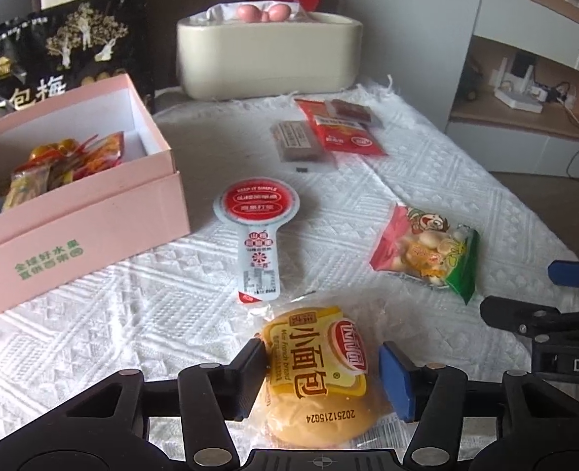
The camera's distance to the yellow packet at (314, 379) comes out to 0.13 m.
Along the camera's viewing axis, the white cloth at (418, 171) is 0.34 m out.
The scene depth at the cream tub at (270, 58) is 0.41 m.
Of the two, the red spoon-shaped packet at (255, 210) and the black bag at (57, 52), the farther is the black bag.
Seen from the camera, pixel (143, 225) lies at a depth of 0.23 m.
